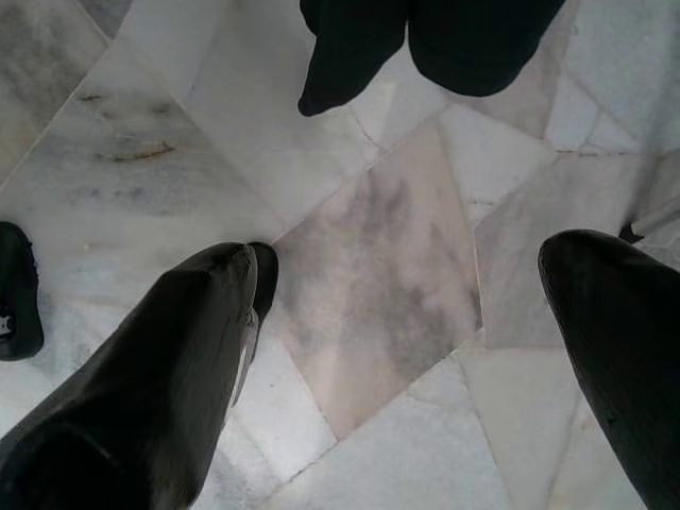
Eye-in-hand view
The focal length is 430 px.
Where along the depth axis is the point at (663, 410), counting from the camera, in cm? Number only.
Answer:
6
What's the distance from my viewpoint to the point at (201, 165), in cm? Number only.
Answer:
62
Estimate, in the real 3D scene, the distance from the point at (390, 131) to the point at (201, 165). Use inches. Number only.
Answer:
11
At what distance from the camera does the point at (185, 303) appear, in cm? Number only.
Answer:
7
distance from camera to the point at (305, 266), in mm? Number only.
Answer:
645
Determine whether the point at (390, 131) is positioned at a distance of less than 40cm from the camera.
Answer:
No.
